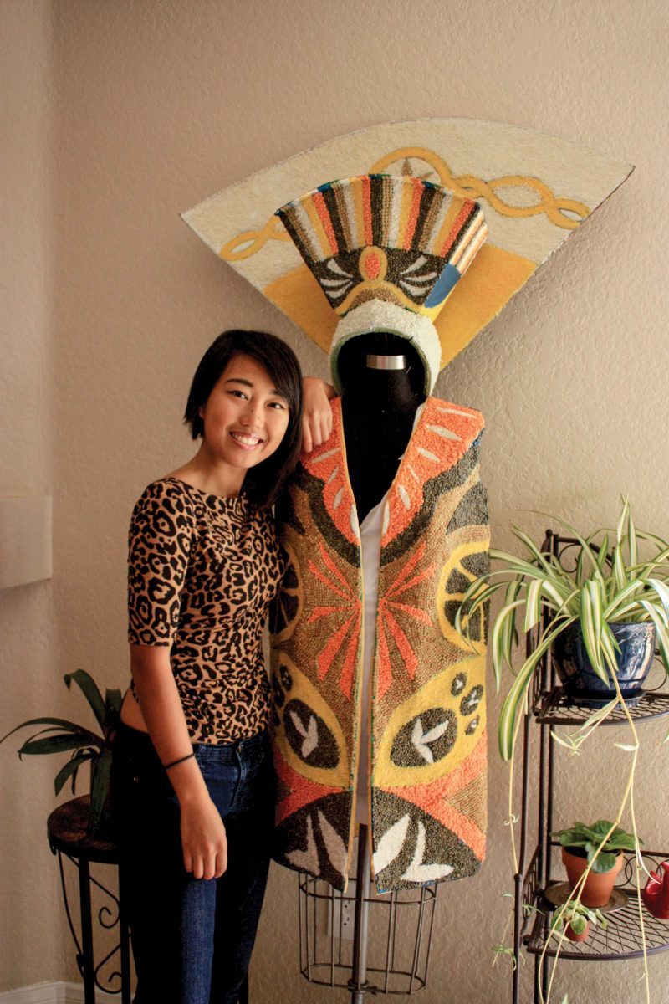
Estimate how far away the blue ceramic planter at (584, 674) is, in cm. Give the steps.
Endpoints: (552, 654), (654, 654)
Real size: about 15.9 cm
Size in pixels = 654 - 552 = 102 px
Focal length: about 920 px
Distance from the camera = focal length * real size / size in pixels = 920 * 15.9 / 102 = 143.4 cm
